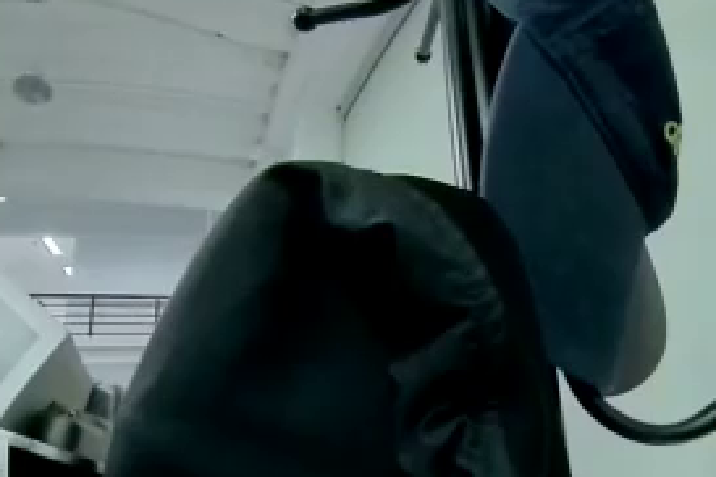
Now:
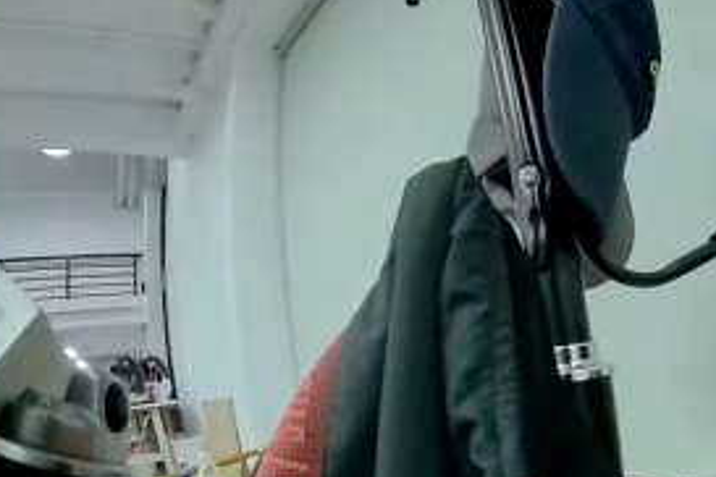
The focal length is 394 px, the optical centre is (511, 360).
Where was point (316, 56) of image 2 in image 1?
[371, 117]
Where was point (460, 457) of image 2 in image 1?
moved
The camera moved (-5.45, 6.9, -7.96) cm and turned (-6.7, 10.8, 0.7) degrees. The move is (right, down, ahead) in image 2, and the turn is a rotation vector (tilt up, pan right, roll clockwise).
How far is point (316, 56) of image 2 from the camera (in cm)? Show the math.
Same point in image 1: (371, 117)
Lens distortion: too large to triangulate
Estimated depth ~ 122.4 cm
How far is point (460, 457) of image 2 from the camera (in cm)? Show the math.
Same point in image 1: it moved, so can't triangulate
Estimated depth ~ 11.3 cm
